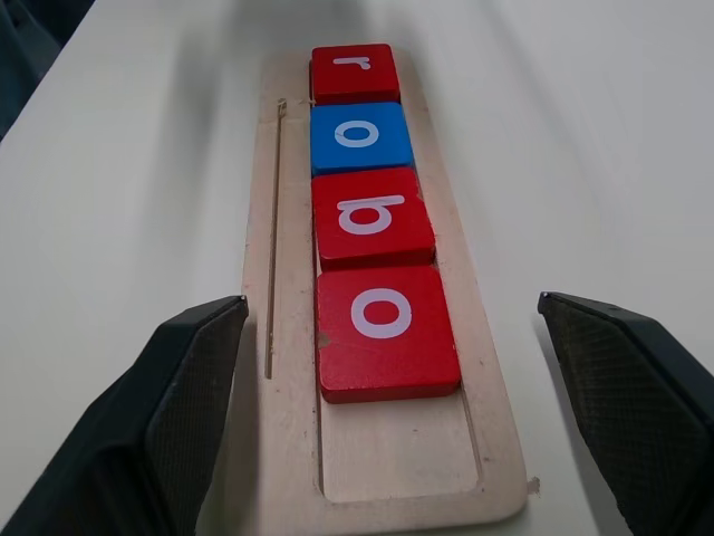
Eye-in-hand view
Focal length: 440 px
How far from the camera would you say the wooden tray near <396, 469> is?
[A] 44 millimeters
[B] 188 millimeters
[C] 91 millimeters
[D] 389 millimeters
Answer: [C]
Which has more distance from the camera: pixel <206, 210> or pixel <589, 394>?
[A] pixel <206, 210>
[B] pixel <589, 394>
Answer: [A]
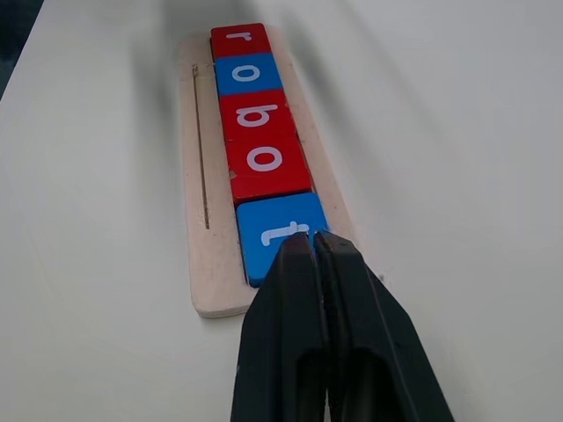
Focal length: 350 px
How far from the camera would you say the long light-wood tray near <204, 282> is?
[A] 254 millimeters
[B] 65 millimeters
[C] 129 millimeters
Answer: [C]
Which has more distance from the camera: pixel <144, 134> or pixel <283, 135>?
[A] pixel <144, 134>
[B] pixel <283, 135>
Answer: [A]
